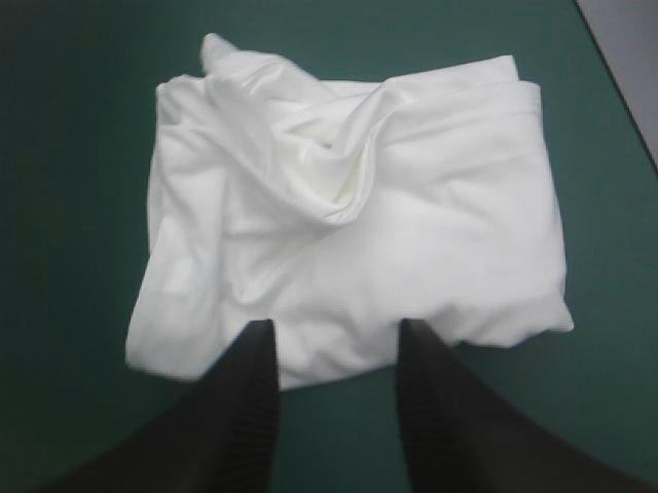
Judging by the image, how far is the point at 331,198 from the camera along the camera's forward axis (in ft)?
0.97

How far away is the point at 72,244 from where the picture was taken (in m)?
0.39

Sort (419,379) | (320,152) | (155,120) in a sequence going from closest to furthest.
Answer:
(419,379) < (320,152) < (155,120)

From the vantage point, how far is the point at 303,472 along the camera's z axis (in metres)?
0.33

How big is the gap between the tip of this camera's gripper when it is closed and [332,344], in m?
0.18

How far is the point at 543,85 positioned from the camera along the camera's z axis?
12.92 inches

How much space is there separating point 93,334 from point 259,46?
24.6cm

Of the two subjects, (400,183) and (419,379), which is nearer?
(419,379)

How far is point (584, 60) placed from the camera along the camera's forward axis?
32.5 cm

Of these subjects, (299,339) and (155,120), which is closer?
(299,339)

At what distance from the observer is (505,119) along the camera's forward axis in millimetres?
297

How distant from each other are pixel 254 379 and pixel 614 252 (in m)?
0.29

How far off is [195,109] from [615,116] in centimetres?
25.8

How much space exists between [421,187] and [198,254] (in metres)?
0.14

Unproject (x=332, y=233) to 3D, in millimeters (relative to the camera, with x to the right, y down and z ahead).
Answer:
(3, 6, 296)

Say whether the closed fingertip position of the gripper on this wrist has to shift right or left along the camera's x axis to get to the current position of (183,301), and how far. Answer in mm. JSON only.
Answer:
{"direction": "left", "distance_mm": 86}

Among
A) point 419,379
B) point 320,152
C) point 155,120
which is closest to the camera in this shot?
point 419,379

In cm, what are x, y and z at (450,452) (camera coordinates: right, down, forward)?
(1.8, 3.4, 7.5)

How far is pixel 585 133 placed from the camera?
0.32m

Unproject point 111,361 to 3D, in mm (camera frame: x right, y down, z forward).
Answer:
(-158, 101, 375)

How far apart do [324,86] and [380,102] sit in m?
0.05

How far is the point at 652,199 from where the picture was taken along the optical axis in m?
0.31

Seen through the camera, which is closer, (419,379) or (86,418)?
(419,379)

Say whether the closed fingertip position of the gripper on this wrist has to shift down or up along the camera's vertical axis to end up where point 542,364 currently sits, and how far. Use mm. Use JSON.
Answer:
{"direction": "down", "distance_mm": 54}

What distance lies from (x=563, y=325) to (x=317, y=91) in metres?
0.20

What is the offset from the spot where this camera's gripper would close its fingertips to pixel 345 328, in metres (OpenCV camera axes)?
(0.009, 0.029, 0.169)

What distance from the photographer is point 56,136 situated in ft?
1.34
